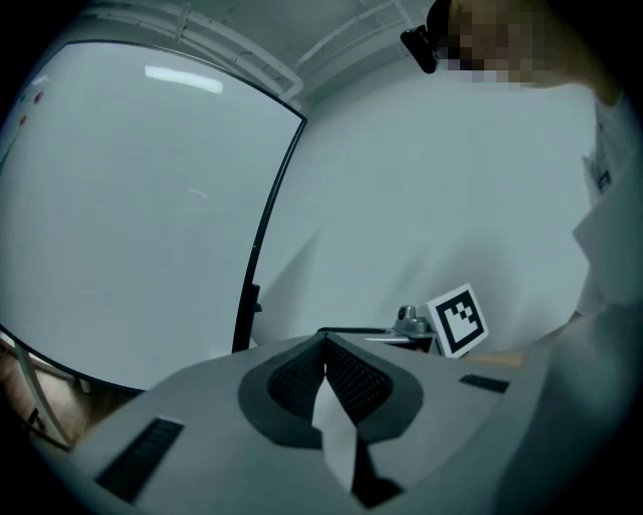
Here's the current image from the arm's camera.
Prompt: How far off is pixel (238, 354) from whoever took this picture in m? Round it. Leave out the unit.
Response: 0.07

Prompt: Pixel (250, 362) and pixel (367, 347): distance in m? Round it. Leave out the unit.
Response: 0.07

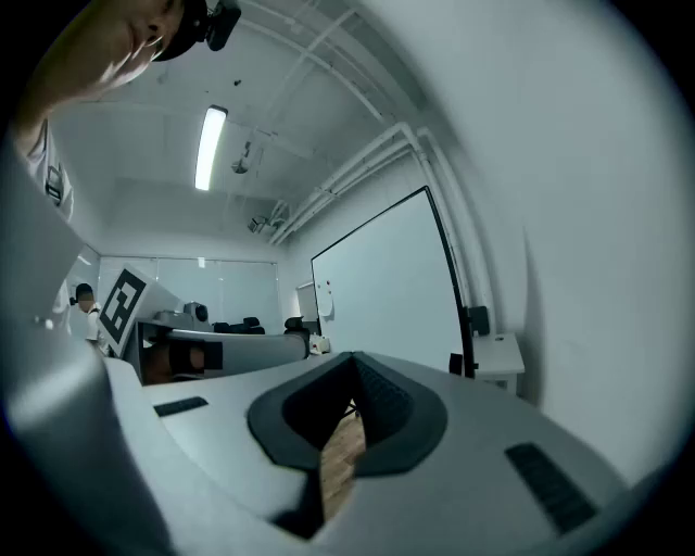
Prompt: How far off is pixel (267, 390) from whoever took this picture in m? Round it. Leave out the unit.
Response: 0.06

Prompt: Pixel (289, 325) and pixel (267, 390): distance in m? Round it. Leave out the unit.
Response: 2.38

